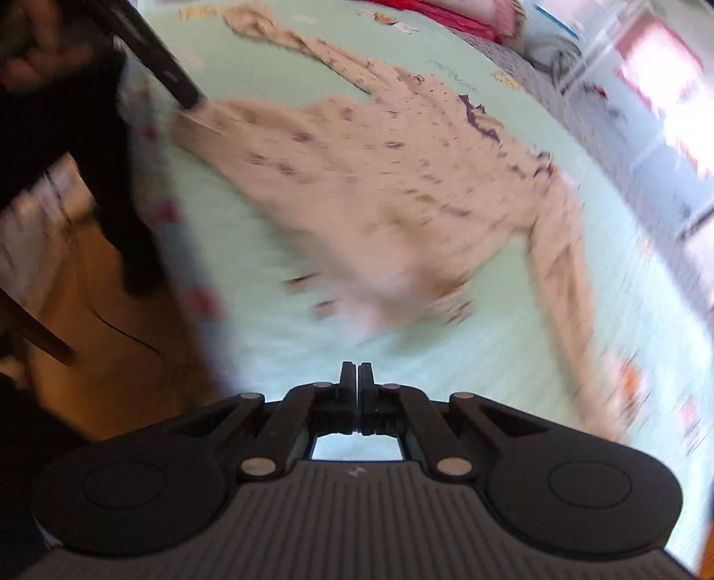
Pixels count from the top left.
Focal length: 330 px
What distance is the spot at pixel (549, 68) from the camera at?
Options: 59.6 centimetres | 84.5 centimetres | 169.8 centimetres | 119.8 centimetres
169.8 centimetres
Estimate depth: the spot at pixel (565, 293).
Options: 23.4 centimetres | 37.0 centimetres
37.0 centimetres
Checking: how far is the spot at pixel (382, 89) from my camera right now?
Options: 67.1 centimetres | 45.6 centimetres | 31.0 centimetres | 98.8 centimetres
45.6 centimetres
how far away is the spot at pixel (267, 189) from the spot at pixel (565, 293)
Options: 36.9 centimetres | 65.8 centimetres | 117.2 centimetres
36.9 centimetres
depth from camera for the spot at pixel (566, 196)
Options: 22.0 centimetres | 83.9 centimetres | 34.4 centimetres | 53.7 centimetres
53.7 centimetres
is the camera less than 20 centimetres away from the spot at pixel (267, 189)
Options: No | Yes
No
